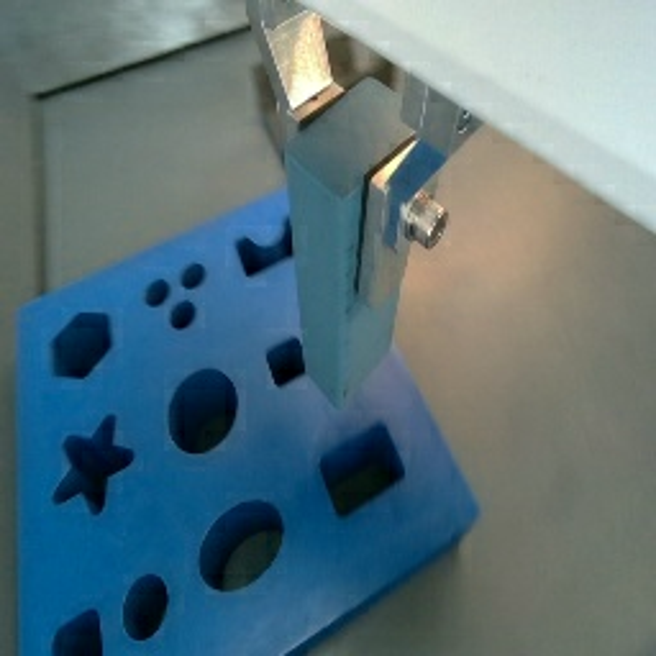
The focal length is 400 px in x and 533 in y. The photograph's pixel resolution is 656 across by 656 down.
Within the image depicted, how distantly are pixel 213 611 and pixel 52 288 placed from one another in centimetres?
28.1

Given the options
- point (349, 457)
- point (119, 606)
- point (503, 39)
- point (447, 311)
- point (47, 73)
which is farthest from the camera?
point (47, 73)

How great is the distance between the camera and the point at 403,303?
334 mm

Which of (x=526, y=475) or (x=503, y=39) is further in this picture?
(x=526, y=475)

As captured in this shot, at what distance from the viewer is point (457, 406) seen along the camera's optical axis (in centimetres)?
29.3

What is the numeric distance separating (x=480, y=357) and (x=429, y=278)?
0.07 m

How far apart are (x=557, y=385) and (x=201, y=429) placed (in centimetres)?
26.2

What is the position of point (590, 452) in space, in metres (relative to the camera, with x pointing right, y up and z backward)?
(0.186, -0.063, -0.273)

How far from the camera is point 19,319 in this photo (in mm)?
281

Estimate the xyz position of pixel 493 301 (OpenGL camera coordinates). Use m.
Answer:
(0.143, 0.019, -0.332)

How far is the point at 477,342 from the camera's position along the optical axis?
0.32 m

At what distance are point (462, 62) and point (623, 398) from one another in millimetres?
303

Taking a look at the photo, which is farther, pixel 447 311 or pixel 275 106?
pixel 275 106

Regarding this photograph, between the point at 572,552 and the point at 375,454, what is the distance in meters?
0.13

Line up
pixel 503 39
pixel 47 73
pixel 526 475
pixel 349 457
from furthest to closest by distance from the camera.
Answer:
pixel 47 73
pixel 526 475
pixel 349 457
pixel 503 39

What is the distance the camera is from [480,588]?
0.24 metres

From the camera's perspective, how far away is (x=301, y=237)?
0.465 feet

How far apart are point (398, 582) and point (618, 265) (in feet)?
0.96

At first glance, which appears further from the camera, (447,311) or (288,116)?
(447,311)

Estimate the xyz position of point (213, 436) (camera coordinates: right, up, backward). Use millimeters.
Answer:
(-75, -56, -283)

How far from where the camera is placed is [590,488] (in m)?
0.26

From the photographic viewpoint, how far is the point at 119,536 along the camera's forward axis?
0.698ft

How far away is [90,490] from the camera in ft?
0.81
